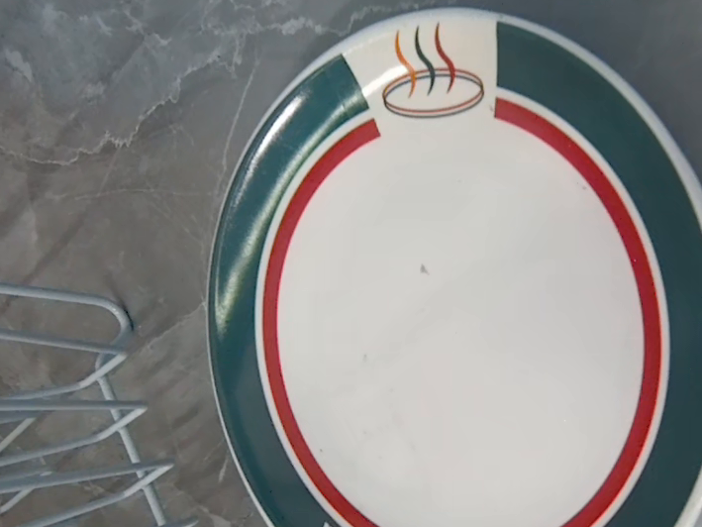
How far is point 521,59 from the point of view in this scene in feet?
0.603

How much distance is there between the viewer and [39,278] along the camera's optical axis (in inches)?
14.83

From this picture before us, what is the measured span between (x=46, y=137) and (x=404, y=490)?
246 millimetres

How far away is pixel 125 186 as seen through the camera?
333 mm

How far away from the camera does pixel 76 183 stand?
0.354 metres

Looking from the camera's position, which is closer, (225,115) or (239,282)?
(239,282)

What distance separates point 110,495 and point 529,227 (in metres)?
0.248

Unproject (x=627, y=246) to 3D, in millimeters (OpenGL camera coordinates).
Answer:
(75, 5, -173)

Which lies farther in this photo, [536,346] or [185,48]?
[185,48]

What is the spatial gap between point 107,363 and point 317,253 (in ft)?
0.497

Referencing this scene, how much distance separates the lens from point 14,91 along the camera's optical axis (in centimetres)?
38.0

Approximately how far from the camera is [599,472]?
0.181m

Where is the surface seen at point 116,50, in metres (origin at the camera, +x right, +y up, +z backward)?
(-0.096, 0.084, -0.333)

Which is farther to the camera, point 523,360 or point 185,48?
point 185,48

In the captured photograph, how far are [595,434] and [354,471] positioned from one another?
0.091m

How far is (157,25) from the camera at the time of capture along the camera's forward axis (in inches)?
12.46

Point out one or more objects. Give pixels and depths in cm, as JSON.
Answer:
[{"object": "flat plate", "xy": [468, 330], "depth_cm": 21.6}]

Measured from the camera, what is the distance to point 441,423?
22.3 cm
